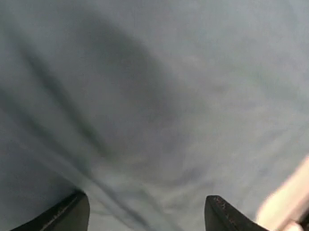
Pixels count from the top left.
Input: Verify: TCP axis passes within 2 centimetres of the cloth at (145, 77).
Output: No.
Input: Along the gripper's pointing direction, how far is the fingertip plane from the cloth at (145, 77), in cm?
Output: 3.4
